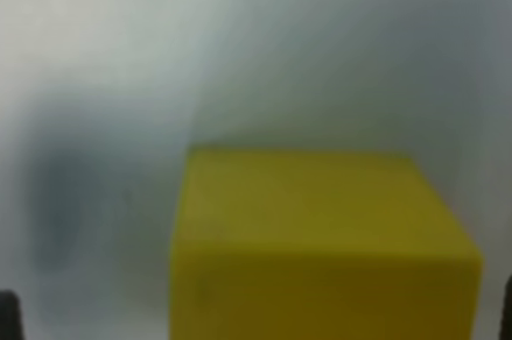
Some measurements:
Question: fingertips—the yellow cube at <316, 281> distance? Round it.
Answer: Roughly 3 centimeters

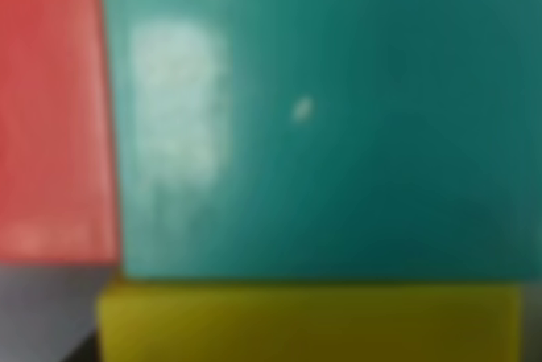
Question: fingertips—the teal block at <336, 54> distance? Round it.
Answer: Roughly 5 centimeters

